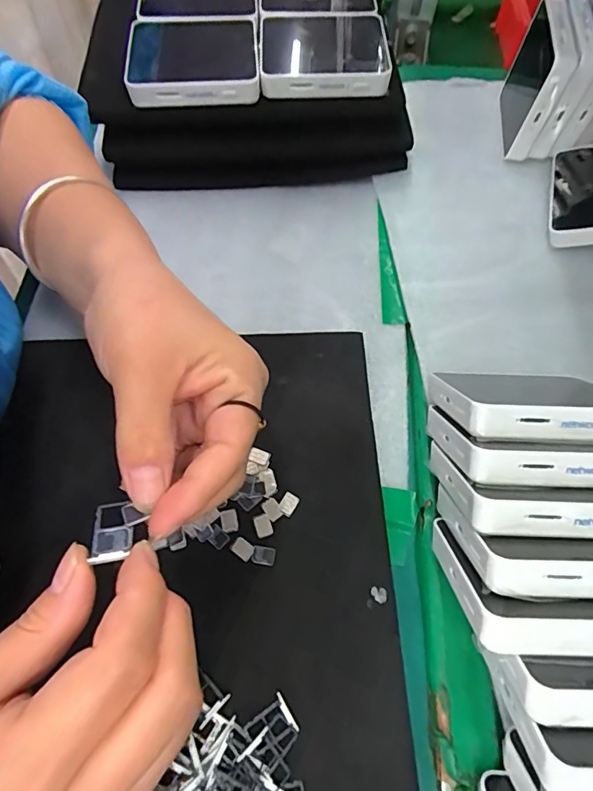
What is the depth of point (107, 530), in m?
0.173
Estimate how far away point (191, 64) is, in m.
0.344
